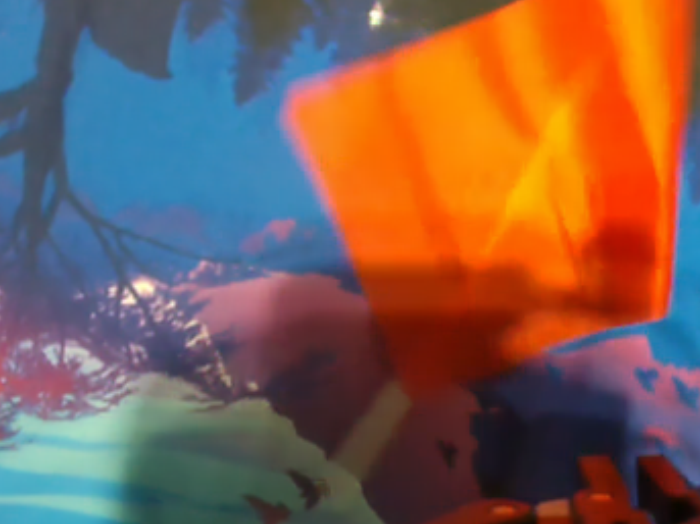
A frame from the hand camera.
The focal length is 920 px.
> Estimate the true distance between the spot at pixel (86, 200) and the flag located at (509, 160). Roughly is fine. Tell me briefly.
Looks like 17 centimetres.
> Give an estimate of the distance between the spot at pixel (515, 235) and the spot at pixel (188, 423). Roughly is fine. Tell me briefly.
Close to 16 centimetres.
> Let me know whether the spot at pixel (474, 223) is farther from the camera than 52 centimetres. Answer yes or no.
No.
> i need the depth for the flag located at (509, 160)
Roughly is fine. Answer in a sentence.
I'd say 38 centimetres.
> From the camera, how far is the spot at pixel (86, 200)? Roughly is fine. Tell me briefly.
39 centimetres or so.
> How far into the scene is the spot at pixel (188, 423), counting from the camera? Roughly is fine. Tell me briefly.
Somewhere near 40 centimetres.
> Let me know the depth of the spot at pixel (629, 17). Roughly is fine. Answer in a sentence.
I'd say 37 centimetres.
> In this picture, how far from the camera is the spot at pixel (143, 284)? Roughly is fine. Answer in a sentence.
The spot at pixel (143, 284) sits about 39 centimetres away.
